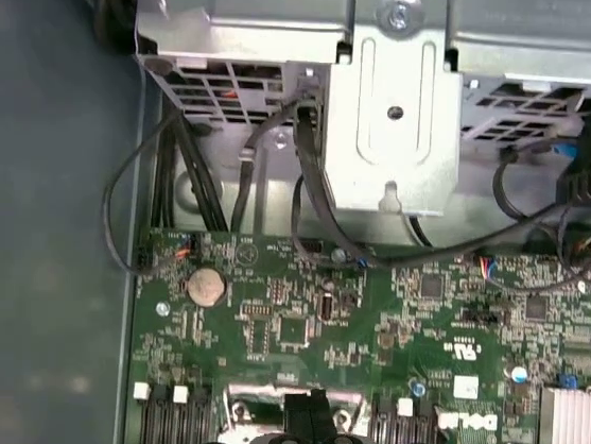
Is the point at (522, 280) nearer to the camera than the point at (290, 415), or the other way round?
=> point at (290, 415)
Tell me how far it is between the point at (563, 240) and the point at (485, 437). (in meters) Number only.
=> 0.116
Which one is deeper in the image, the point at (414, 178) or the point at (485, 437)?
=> point at (485, 437)
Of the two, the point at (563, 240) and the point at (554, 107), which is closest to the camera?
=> point at (554, 107)
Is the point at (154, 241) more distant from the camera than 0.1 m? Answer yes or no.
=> Yes
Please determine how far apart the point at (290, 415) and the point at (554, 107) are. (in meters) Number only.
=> 0.168
